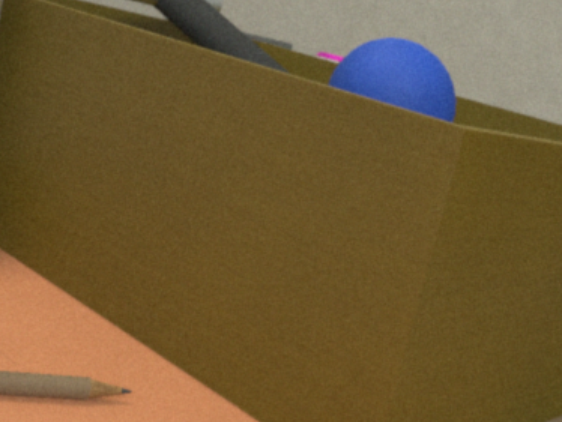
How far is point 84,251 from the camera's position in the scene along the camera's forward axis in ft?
1.268

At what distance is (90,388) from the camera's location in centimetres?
29.9

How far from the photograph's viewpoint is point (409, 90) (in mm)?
436

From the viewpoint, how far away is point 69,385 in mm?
296

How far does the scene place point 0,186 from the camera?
17.11 inches

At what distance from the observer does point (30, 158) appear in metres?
0.417

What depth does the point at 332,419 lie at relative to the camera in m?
0.291

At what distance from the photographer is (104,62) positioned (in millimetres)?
380
